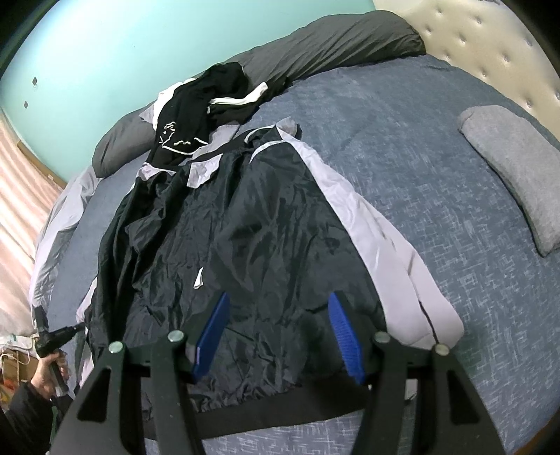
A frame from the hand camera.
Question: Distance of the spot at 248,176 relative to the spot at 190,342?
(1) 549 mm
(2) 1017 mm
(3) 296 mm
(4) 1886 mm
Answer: (3) 296 mm

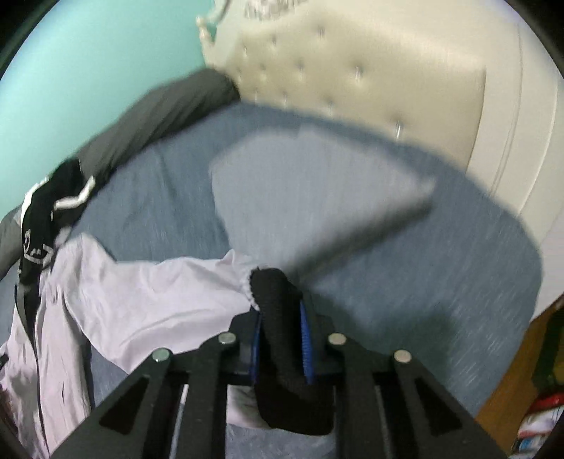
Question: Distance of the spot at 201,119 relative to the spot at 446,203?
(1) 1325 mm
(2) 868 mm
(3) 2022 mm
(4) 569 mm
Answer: (2) 868 mm

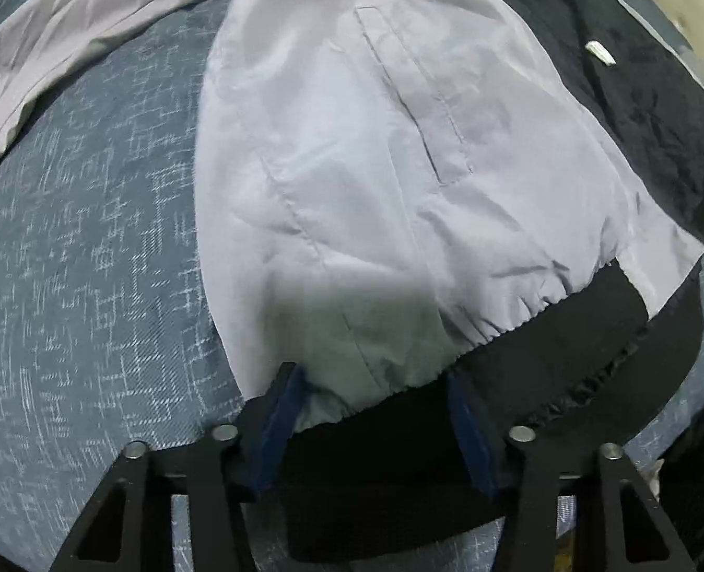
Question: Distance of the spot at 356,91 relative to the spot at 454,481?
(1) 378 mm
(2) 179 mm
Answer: (2) 179 mm

